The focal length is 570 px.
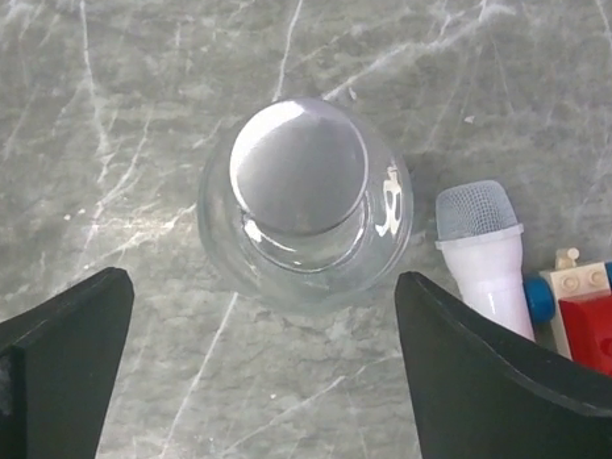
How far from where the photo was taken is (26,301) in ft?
1.228

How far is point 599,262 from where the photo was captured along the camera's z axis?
34.2cm

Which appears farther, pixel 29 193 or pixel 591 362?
pixel 29 193

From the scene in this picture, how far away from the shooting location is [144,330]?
0.372 m

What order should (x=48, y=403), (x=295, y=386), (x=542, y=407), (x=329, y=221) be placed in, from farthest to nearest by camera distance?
(x=295, y=386), (x=329, y=221), (x=48, y=403), (x=542, y=407)

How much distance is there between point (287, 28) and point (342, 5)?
40mm

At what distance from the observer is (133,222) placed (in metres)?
0.375

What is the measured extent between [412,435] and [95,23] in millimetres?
345

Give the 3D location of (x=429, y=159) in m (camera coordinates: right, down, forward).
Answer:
(0.080, -0.046, 0.373)

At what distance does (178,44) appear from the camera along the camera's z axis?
14.97 inches

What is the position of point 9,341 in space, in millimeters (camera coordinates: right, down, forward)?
(-49, 19, 93)

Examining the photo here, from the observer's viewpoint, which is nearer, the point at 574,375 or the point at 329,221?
the point at 574,375

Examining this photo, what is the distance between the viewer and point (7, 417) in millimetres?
85

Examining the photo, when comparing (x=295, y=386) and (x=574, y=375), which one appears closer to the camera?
(x=574, y=375)

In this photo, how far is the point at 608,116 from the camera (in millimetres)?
373

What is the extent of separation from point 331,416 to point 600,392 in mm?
309

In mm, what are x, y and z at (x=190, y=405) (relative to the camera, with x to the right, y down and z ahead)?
(-75, 113, 369)

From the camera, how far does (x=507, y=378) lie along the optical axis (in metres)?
0.080

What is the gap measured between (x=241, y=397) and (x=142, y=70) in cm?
22.7

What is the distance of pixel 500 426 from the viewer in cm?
7.8

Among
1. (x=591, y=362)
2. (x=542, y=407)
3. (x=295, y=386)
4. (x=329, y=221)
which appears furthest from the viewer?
(x=295, y=386)

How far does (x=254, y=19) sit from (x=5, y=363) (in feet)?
1.106

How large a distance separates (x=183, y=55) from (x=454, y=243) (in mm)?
215
